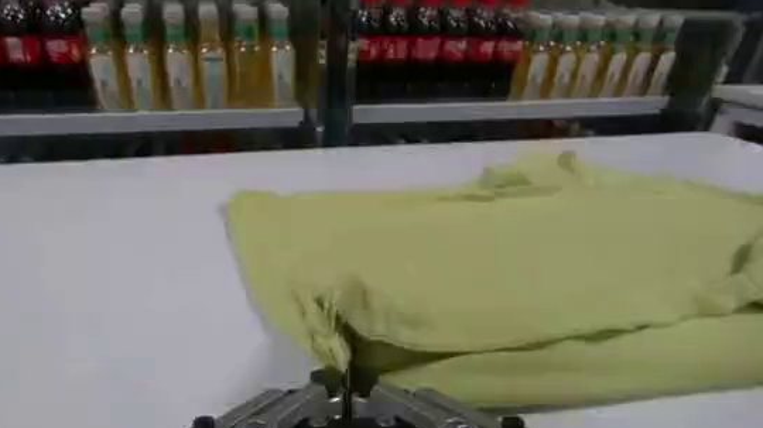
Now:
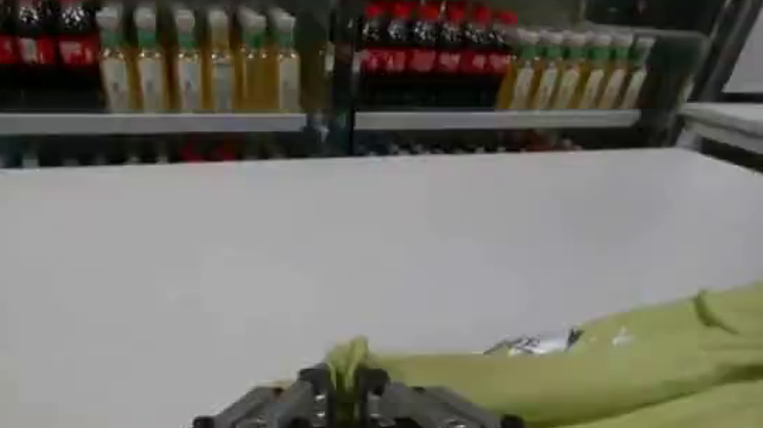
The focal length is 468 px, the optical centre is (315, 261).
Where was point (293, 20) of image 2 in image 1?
[286, 10]
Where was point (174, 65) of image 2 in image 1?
[164, 61]
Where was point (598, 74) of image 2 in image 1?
[620, 57]
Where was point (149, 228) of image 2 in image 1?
[83, 228]
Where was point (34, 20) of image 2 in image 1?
[19, 18]
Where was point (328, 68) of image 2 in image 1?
[321, 62]
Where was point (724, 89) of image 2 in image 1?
out of view
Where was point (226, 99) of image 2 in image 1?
[219, 95]
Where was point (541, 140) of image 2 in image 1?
[559, 131]
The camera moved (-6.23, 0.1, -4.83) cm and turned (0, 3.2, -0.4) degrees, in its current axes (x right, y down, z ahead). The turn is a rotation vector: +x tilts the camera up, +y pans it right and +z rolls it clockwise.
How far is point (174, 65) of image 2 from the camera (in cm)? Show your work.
Same point in image 1: (164, 61)
Lens distortion: small
Without the rotation = (164, 61) rotated by (0, -3.2, 0.4) degrees = (136, 56)
Disparity in x = 136 - 174 = -38 px
Pixels from centre = 136 - 315 = -179 px
Depth = (focal length · move right - pixels from centre · move ahead) / disparity = (468 · (-6.23) - (-179) · (-4.83)) / (-38) = (-2915.64 - 864.57) / (-38) = -3780.21 / (-38) = 99.5 cm
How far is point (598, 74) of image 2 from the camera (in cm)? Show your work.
Same point in image 1: (620, 57)
Lens distortion: small
Without the rotation = (620, 57) rotated by (0, -3.2, 0.4) degrees = (585, 66)
Disparity in x = 585 - 598 = -13 px
Pixels from centre = 585 - 315 = 270 px
Depth = (focal length · move right - pixels from centre · move ahead) / disparity = (468 · (-6.23) - 270 · (-4.83)) / (-13) = (-2915.64 - (-1304.1)) / (-13) = -1611.54 / (-13) = 124.0 cm
